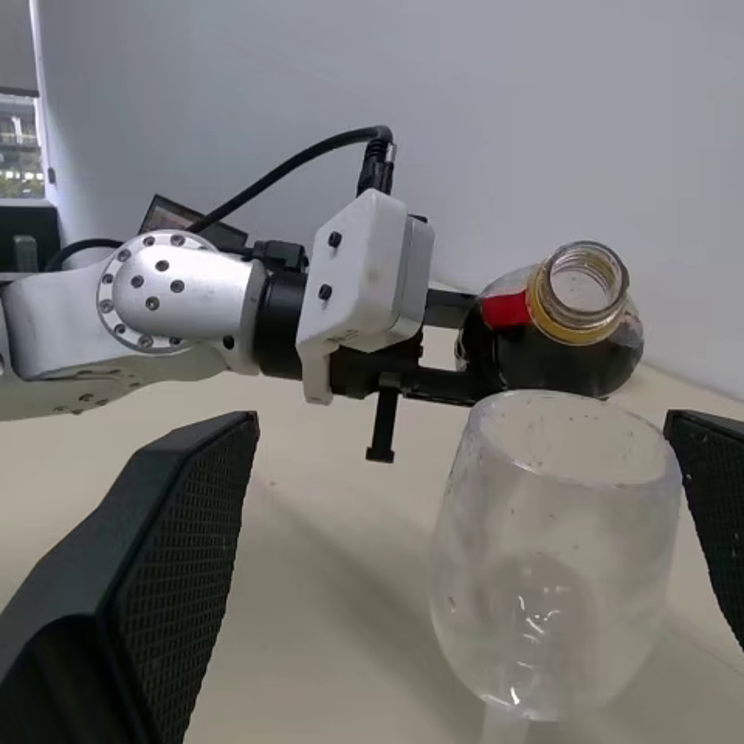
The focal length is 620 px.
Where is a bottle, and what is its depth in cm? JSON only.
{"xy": [557, 324], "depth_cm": 20.0}
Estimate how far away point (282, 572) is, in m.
0.36
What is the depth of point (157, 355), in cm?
24.8
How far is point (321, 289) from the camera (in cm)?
21.1
